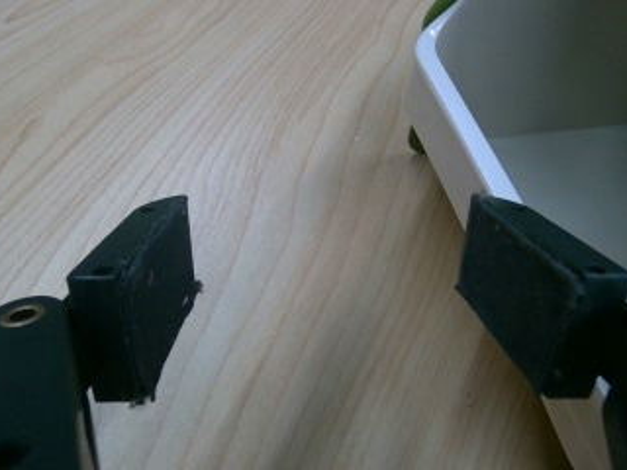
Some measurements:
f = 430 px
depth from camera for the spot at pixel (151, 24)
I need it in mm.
~230 millimeters.
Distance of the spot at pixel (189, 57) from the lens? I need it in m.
~0.219 meters.
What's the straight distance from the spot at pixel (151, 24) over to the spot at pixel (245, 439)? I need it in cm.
~21.7 centimeters.
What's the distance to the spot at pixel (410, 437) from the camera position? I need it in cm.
~13.7 centimeters.
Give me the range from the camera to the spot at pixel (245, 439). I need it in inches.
~5.2 inches.
